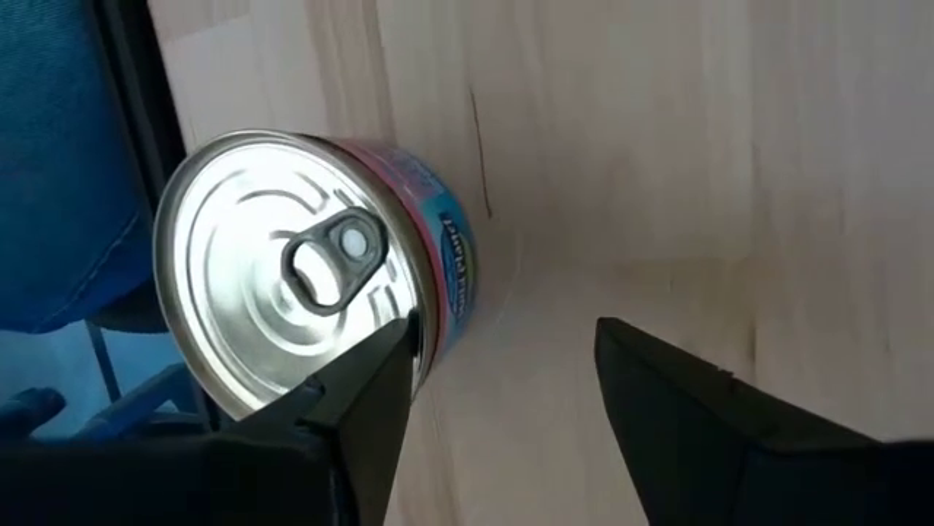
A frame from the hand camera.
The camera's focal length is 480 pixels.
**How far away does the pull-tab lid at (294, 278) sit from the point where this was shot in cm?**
The pull-tab lid at (294, 278) sits 11.0 centimeters from the camera.

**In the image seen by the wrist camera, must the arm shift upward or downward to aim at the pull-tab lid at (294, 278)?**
To point straight at the pull-tab lid at (294, 278), the robot's hand shifts in its camera picture up.

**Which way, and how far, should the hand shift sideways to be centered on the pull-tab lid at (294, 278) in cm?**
In the left-right direction, the pull-tab lid at (294, 278) is displaced from the claw by 5.0 centimeters left.

